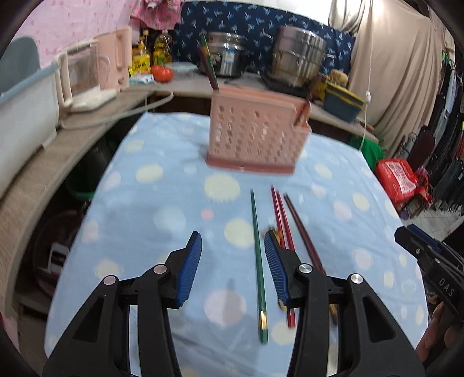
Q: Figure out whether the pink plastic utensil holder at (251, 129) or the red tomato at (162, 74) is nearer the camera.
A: From the camera's viewpoint, the closer of the red tomato at (162, 74) and the pink plastic utensil holder at (251, 129) is the pink plastic utensil holder.
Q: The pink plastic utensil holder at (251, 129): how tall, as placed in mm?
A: The pink plastic utensil holder at (251, 129) rises 143mm from the table.
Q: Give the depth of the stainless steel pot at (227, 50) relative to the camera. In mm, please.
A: Looking through the camera, the stainless steel pot at (227, 50) is about 686mm away.
